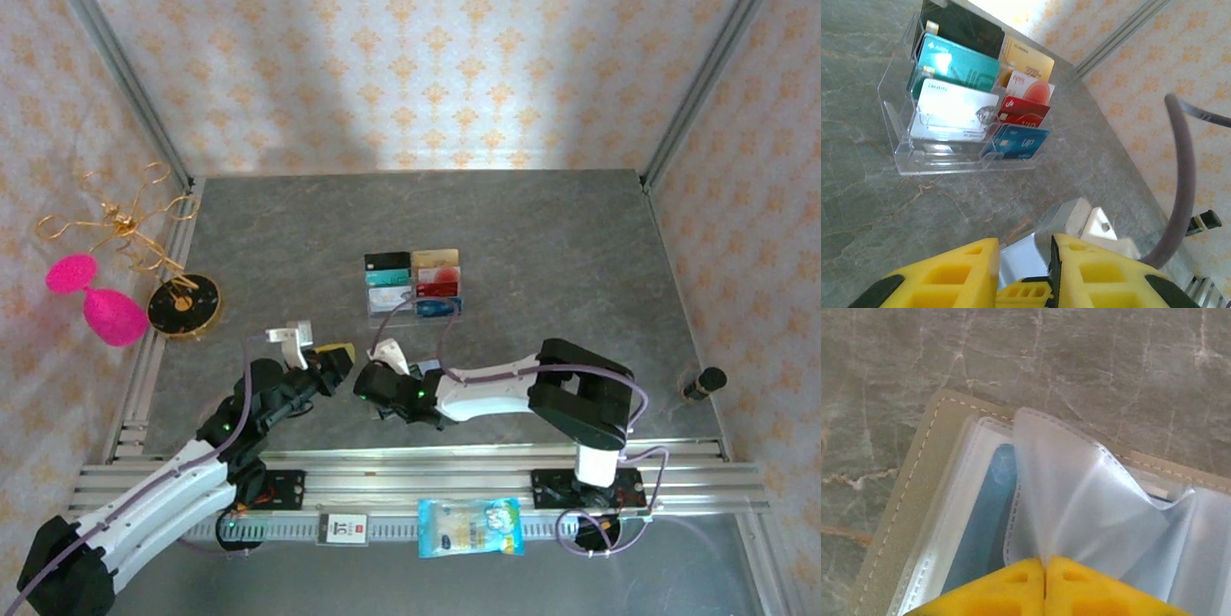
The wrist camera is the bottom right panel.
pixel (880, 575) camera range	10.6 centimeters
the card holder at (901, 525) distance from lens	10.8 centimeters
pixel (1095, 406) depth	10.8 centimeters
pixel (1119, 585)/pixel (926, 591) closer to camera	pixel (1119, 585)
true distance pixel (1119, 585) to the card holder at (901, 525)	6.3 centimeters
